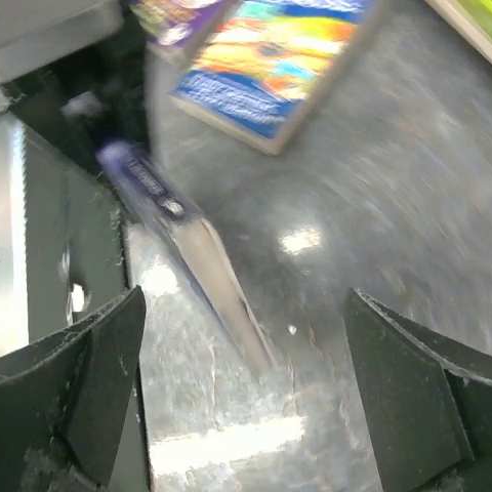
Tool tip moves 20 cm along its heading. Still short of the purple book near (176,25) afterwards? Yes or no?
yes

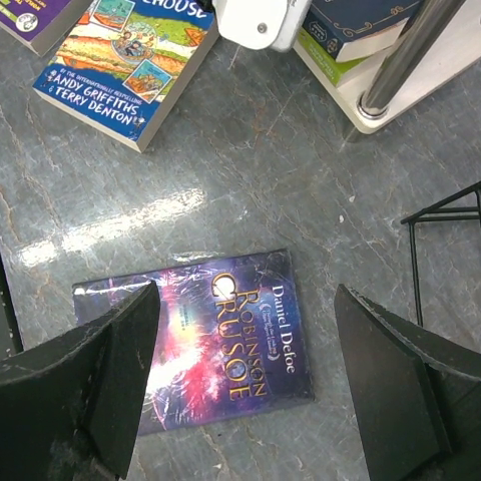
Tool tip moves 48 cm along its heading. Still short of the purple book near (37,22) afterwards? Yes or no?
no

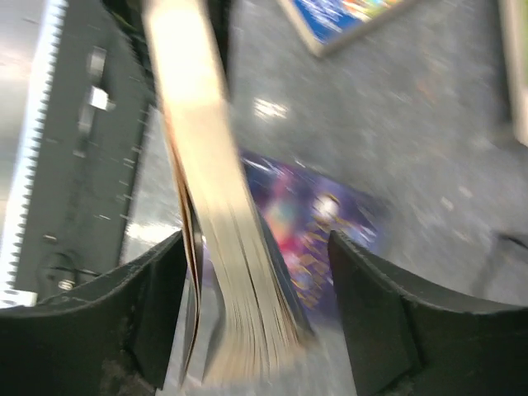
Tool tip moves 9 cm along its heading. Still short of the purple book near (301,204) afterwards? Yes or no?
yes

